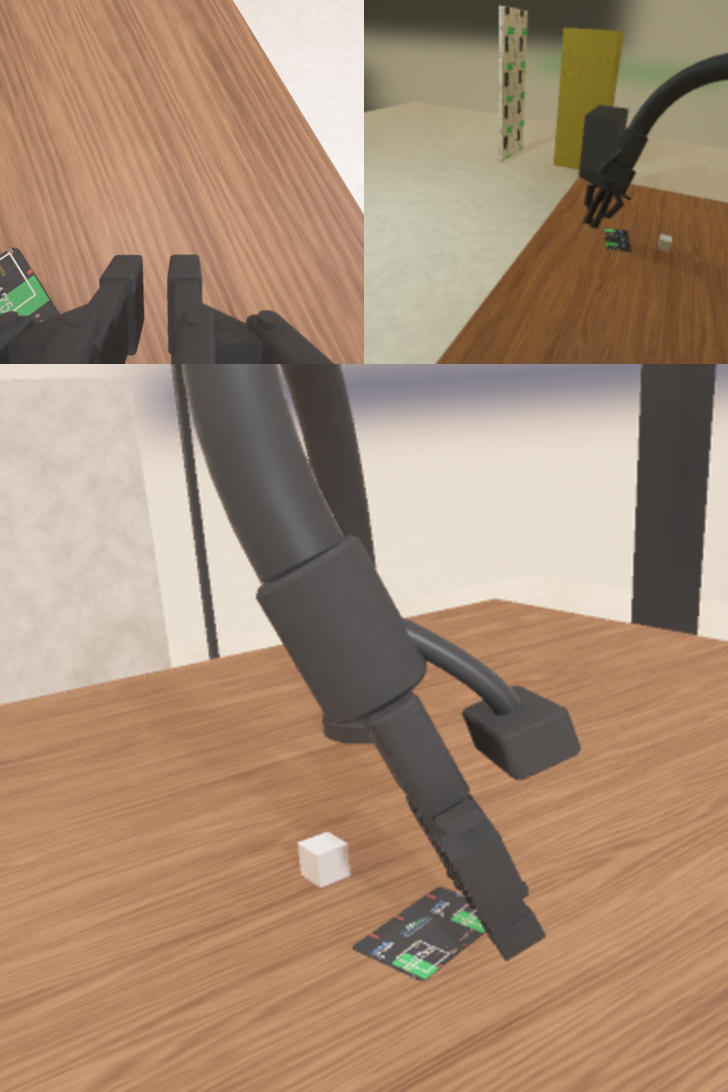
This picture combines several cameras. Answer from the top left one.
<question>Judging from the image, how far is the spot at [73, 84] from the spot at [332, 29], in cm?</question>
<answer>about 174.2 cm</answer>
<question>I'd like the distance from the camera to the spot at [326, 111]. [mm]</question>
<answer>about 1282 mm</answer>
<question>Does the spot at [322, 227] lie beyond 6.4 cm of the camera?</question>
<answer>yes</answer>
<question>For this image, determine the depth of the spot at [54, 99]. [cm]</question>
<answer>about 14.0 cm</answer>
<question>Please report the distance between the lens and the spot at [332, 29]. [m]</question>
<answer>about 1.450 m</answer>
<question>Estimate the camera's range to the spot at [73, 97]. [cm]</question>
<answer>about 14.2 cm</answer>
